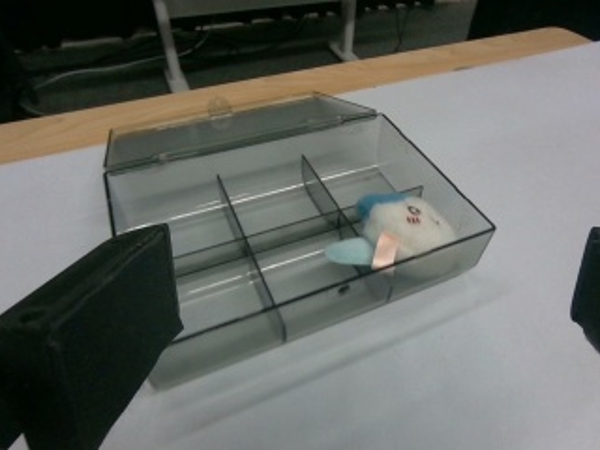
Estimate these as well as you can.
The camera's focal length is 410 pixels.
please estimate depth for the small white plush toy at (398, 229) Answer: 20.9 cm
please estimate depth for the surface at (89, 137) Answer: 37.3 cm
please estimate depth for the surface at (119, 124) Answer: 38.9 cm
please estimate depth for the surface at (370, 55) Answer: 193.8 cm
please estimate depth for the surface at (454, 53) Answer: 51.1 cm
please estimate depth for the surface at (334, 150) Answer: 29.5 cm
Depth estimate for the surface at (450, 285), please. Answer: 23.6 cm
